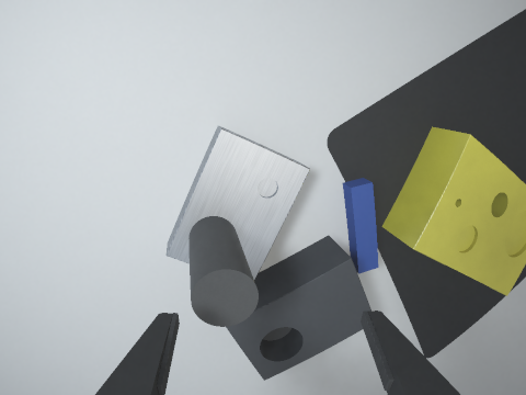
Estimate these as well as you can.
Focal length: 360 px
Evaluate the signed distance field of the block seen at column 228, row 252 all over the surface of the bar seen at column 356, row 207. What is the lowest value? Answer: 3 centimeters
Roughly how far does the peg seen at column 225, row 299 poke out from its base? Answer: 7 centimeters
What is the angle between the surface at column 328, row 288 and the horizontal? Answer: 0 degrees
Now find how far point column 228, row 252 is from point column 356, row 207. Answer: 11 centimeters
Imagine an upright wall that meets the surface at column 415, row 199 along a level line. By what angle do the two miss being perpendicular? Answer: 90 degrees
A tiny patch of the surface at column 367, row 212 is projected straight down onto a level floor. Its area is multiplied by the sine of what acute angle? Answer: 90 degrees
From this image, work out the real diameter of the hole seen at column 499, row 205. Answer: 2 centimeters
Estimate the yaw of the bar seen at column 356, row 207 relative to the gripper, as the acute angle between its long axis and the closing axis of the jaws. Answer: 78 degrees
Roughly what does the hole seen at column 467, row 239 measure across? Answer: 2 centimeters
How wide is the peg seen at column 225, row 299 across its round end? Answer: 3 centimeters
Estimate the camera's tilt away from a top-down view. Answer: 20 degrees
